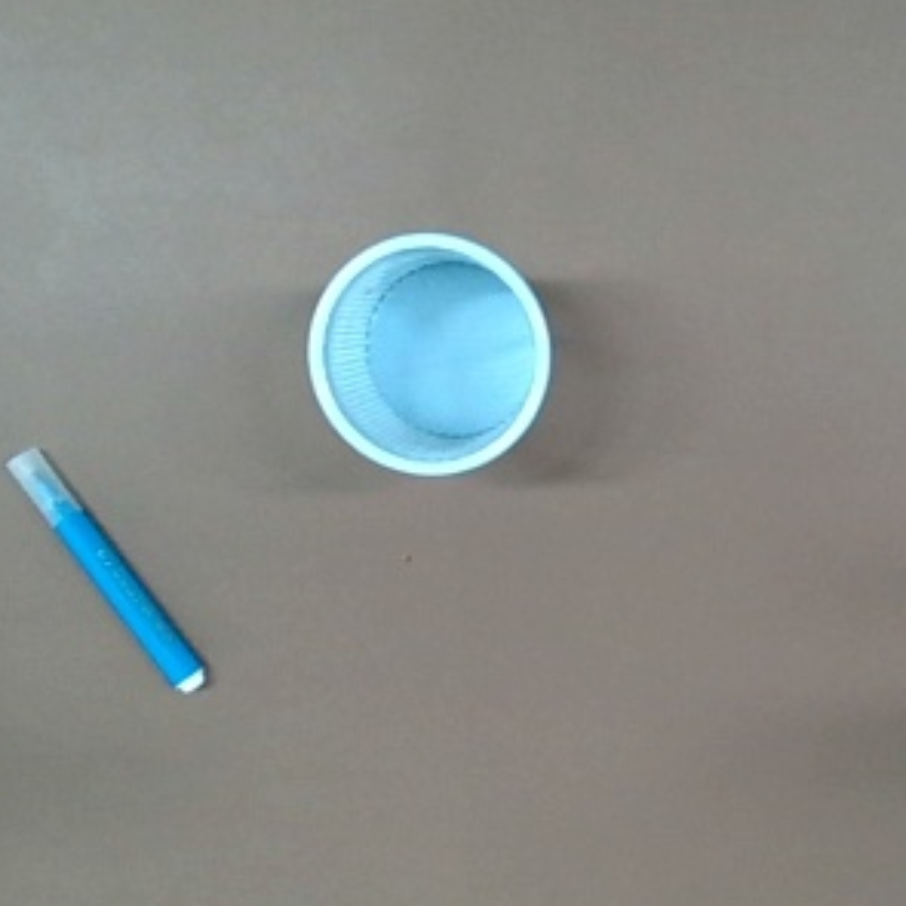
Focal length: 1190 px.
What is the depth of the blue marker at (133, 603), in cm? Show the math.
Physical size ≈ 13.4 cm
Edge pixels: (21, 456), (198, 688)
Apparent size = √((198 - 21)² + (688 - 456)²) = 292 px
Depth = focal length × physical size / apparent size = 1190 × 13.4 / 292 = 54.6 cm
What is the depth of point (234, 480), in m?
0.55
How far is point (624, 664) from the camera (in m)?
0.57
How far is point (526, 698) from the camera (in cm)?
57.2
